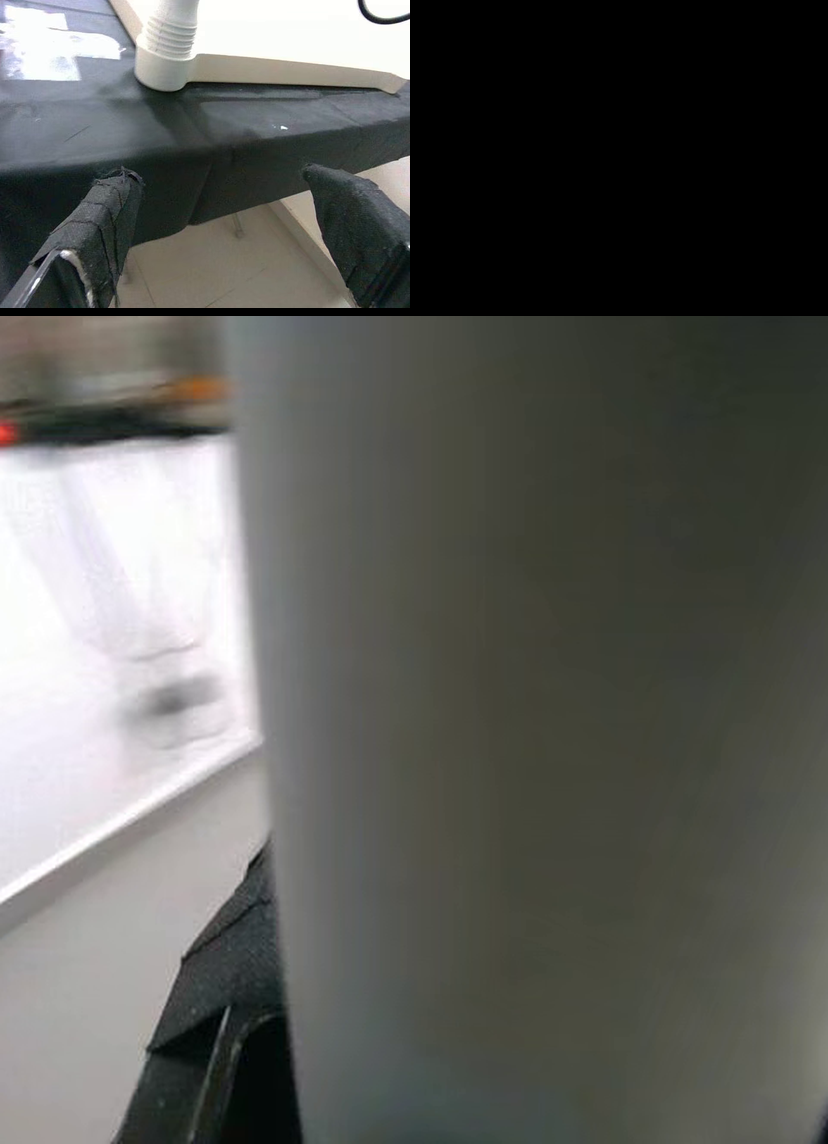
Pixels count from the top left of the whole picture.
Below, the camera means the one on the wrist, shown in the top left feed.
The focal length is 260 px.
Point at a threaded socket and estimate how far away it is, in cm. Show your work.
Pixel: (167, 48)
Edge pixels: (135, 43), (192, 46)
Apparent size = √((192 - 135)² + (46 - 43)²) = 57 px
Actual size ≈ 5.1 cm
Distance = focal length · actual size / apparent size = 260 · 5.1 / 57 = 23.3 cm
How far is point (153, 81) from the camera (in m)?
0.229
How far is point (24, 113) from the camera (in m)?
0.170
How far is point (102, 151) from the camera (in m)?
0.169
